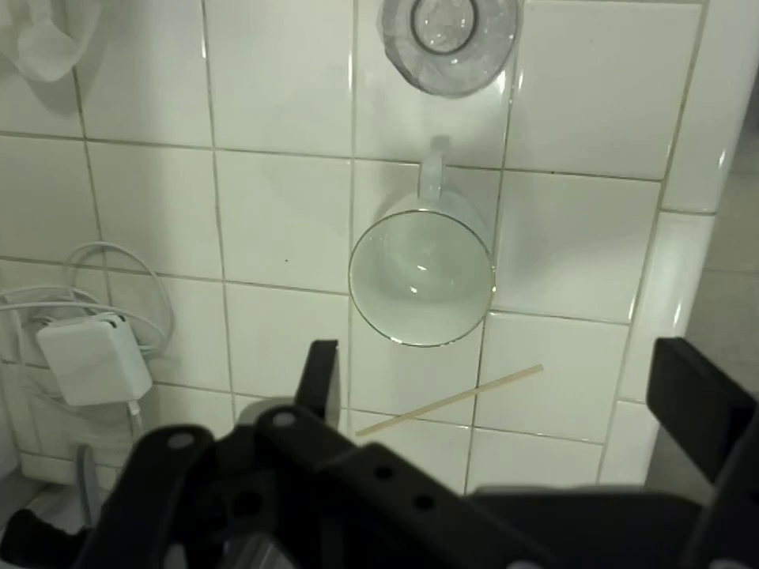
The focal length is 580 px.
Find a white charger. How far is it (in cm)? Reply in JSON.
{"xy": [95, 360], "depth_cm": 50.5}
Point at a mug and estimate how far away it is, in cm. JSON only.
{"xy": [421, 276], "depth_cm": 38.4}
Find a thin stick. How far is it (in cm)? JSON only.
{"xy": [449, 401], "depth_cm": 49.4}
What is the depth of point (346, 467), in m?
0.093
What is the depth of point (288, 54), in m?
0.419
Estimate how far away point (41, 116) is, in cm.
47.4
